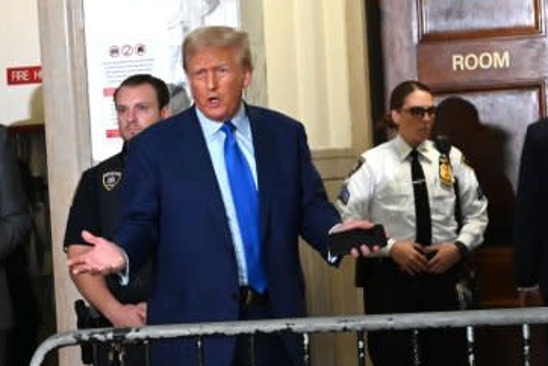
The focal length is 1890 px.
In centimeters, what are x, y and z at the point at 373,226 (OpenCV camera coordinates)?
(29, 13, 548)

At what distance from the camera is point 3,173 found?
23.8ft

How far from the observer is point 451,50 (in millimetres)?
9093

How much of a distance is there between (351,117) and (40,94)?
8.31 ft

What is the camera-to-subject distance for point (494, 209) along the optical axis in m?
9.12

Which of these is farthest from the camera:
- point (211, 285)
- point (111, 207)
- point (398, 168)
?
point (398, 168)

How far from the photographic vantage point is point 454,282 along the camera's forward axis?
8.46 m

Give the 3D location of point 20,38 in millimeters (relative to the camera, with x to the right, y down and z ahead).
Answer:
(-1450, -827, 10790)

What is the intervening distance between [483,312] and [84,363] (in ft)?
7.53

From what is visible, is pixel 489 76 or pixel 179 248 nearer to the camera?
pixel 179 248

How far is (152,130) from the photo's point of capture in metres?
5.90

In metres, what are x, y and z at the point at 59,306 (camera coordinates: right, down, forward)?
(-0.85, 0.49, 7.41)

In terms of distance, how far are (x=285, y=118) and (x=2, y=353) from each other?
1.89 metres

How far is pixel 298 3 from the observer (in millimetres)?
8590

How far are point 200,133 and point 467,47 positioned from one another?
136 inches

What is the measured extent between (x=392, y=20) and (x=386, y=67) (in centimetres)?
23

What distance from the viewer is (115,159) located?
7.05 metres

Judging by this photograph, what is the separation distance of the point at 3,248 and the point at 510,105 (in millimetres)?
2962

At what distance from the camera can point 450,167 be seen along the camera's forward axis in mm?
8541

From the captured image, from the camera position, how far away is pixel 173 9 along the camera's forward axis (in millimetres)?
7281

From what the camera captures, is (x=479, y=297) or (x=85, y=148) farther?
(x=479, y=297)

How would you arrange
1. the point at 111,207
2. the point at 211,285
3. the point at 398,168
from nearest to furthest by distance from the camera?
the point at 211,285 < the point at 111,207 < the point at 398,168

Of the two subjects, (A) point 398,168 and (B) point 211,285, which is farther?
(A) point 398,168
